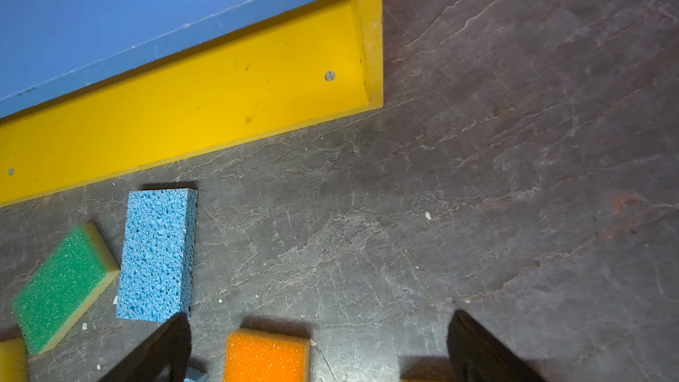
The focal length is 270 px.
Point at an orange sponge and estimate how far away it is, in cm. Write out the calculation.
Location: (265, 373)
Opposite edges: (223, 373), (308, 377)
Span in pixels = √((308 - 223)² + (377 - 373)²) = 85 px
Physical span ≈ 7.1 cm
Depth = focal length · physical span / span in pixels = 270 · 7.1 / 85 = 22.6 cm
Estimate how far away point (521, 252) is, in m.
0.198
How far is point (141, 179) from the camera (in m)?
0.302
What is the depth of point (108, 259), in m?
0.288
